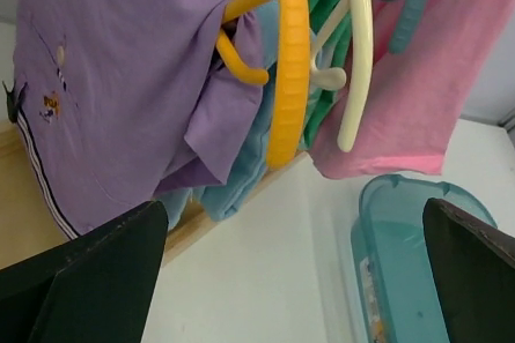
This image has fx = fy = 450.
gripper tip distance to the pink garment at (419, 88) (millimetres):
218
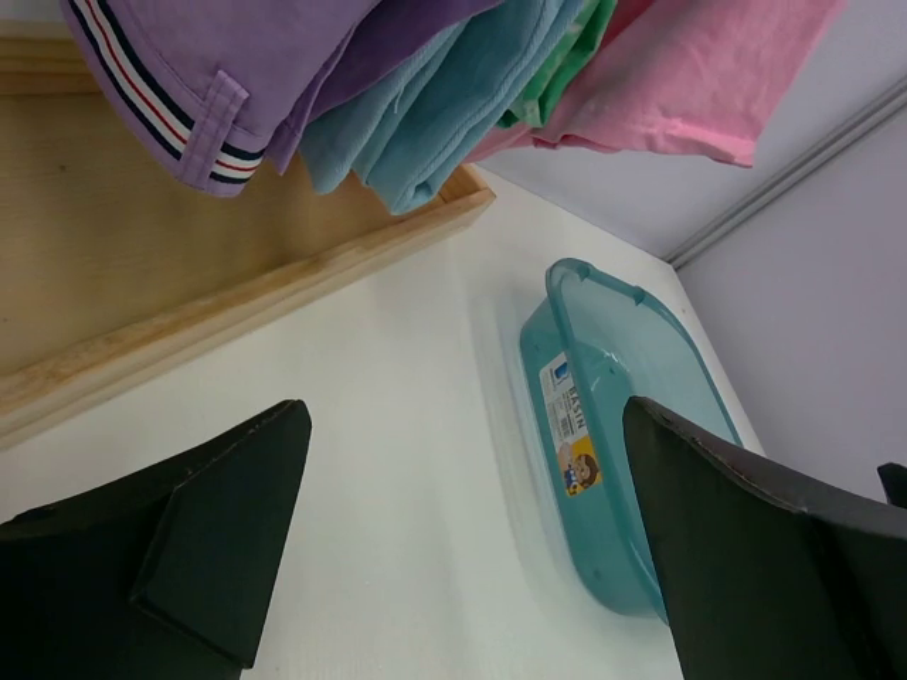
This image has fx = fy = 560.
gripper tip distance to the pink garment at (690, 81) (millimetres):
236
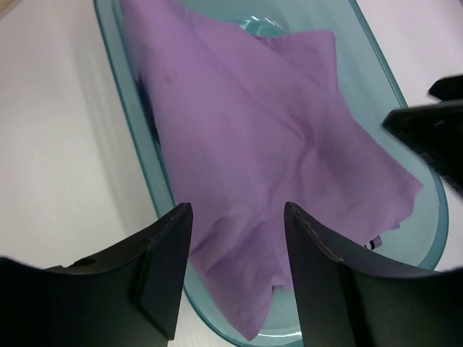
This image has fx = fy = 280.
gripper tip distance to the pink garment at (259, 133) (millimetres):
98
